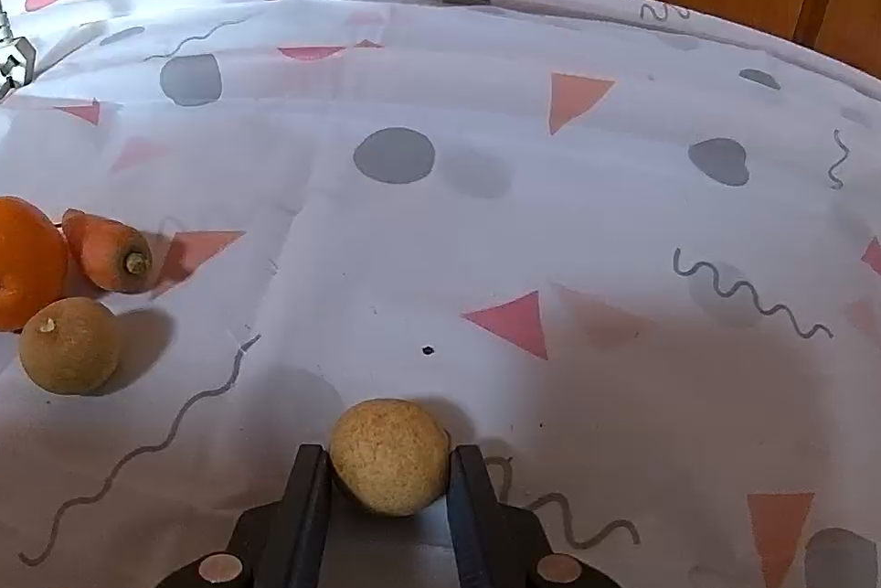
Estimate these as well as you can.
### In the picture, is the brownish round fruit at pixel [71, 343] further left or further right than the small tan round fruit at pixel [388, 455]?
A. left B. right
A

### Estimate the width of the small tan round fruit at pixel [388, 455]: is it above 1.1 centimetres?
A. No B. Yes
B

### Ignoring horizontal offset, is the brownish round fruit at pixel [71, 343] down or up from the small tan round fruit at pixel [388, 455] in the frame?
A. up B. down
A

